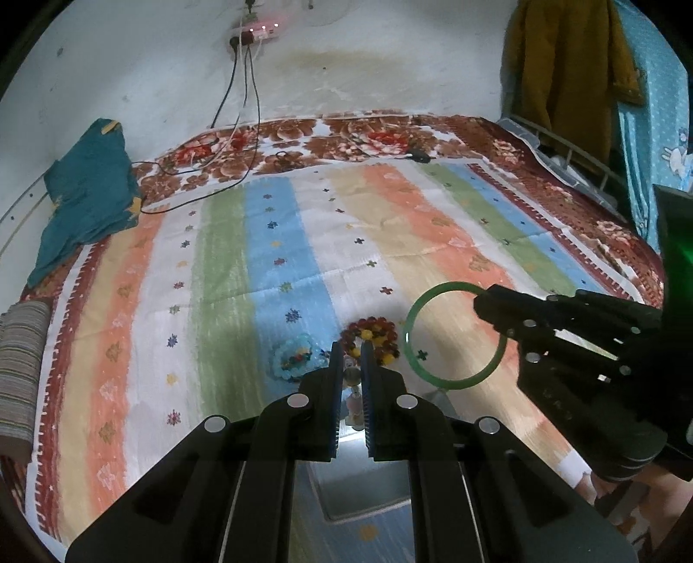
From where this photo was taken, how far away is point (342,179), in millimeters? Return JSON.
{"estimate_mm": 652}
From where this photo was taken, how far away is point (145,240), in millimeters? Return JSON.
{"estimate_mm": 474}
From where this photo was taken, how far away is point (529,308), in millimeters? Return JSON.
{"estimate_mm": 129}
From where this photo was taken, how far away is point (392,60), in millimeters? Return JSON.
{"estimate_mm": 750}
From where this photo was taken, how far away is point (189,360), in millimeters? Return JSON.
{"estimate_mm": 302}
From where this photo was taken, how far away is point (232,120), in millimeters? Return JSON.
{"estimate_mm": 764}
